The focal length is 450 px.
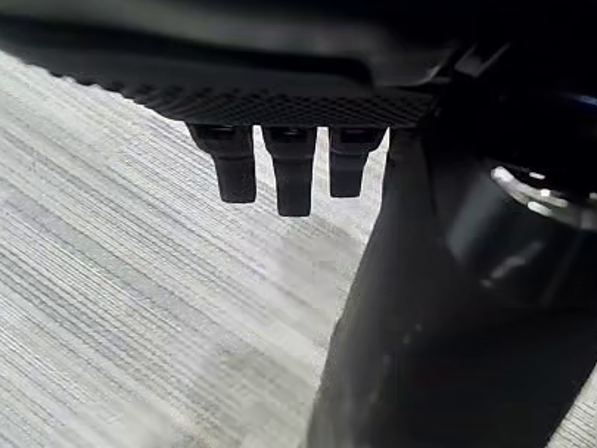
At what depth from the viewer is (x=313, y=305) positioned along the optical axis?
0.550 metres

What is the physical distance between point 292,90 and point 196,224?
0.528 metres

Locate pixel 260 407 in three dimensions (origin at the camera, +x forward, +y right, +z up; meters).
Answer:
(0.513, -0.041, -0.204)

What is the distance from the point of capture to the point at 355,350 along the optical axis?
9.5 cm

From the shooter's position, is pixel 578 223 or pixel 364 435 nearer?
pixel 578 223

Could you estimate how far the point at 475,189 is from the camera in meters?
0.065

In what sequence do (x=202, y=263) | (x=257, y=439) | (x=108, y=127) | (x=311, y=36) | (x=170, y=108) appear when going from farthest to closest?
(x=108, y=127) → (x=202, y=263) → (x=257, y=439) → (x=170, y=108) → (x=311, y=36)

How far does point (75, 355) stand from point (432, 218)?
0.552m

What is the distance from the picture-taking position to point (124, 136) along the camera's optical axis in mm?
626

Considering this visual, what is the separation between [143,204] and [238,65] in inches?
22.07

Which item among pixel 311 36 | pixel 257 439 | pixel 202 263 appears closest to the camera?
pixel 311 36

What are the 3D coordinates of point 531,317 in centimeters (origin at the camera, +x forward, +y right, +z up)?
(6.6, 3.6, -1.4)

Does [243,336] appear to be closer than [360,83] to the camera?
No

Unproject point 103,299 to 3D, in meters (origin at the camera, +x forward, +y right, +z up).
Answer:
(0.553, -0.227, -0.089)

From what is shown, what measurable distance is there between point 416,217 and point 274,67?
3.4 cm

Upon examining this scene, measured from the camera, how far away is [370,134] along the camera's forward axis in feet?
0.398

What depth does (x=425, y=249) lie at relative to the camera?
0.243 ft

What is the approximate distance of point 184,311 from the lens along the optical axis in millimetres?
548

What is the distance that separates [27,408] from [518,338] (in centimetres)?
57.7

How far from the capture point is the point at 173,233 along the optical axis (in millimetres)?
580

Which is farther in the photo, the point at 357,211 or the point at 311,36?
the point at 357,211

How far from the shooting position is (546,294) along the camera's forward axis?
6.4cm

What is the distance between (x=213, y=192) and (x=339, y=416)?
517 mm
